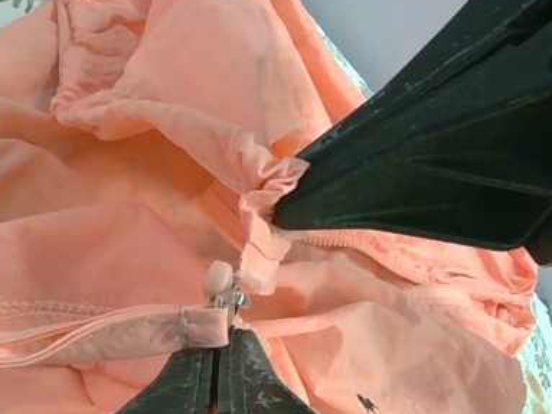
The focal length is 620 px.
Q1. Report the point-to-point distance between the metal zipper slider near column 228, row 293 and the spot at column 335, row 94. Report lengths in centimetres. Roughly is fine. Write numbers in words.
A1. Thirty-four centimetres.

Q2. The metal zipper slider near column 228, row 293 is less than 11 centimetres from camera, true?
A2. No.

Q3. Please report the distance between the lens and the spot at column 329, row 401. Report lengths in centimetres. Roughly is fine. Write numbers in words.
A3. Twenty-eight centimetres.

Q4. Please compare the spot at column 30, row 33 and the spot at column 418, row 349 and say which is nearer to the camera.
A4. The spot at column 30, row 33.

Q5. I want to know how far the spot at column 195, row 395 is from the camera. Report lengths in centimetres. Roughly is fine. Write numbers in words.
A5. Nine centimetres.

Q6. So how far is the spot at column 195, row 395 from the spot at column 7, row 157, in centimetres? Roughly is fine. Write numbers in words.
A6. Sixteen centimetres.

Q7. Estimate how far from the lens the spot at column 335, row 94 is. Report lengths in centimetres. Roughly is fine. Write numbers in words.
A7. Forty-seven centimetres.

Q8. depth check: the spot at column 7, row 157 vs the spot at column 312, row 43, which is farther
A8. The spot at column 312, row 43.

